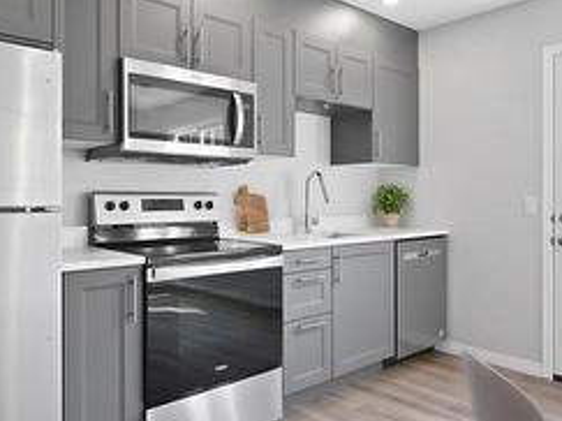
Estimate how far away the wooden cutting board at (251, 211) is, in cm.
322.9
